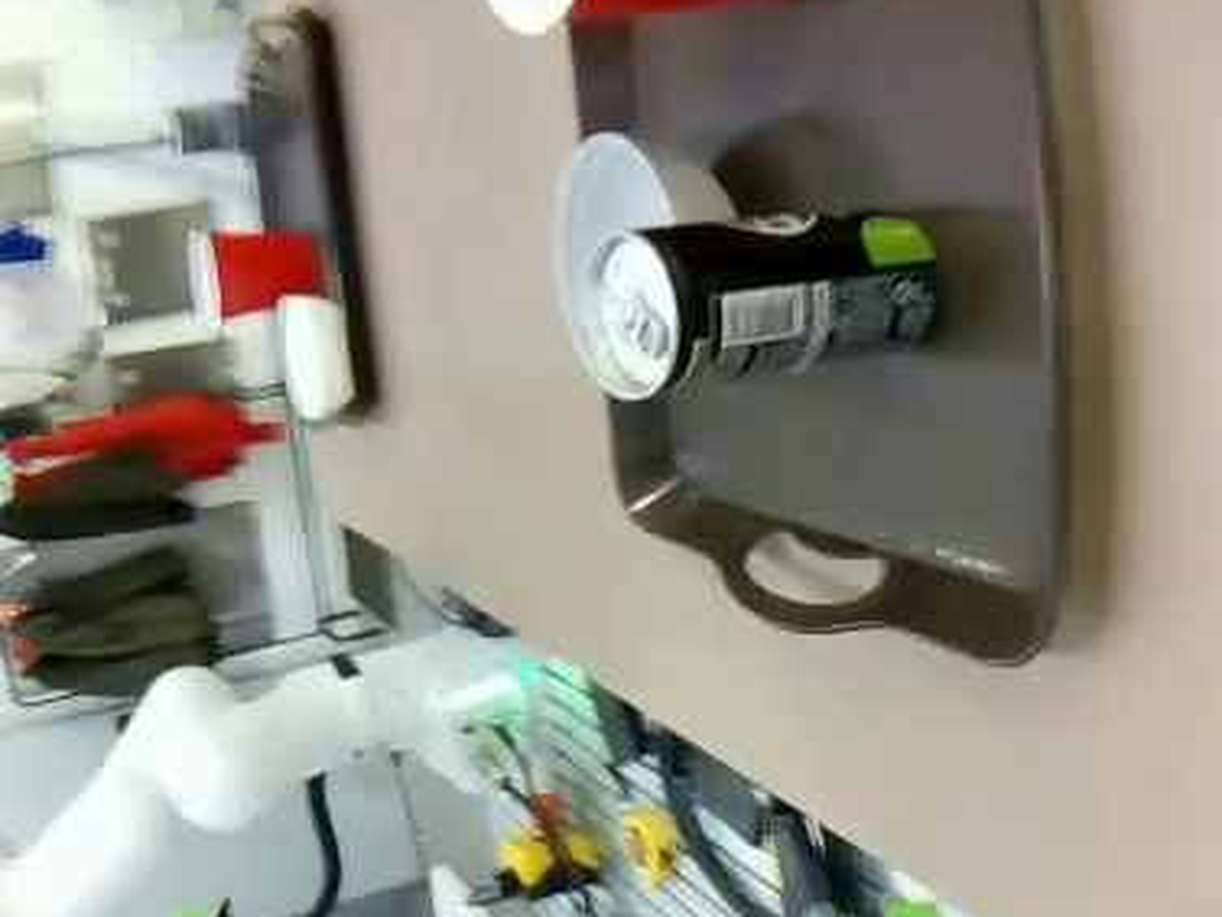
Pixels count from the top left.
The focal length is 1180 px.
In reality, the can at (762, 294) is 5 centimetres wide.
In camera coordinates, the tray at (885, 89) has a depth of 38 centimetres.
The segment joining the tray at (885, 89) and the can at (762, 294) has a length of 11 centimetres.
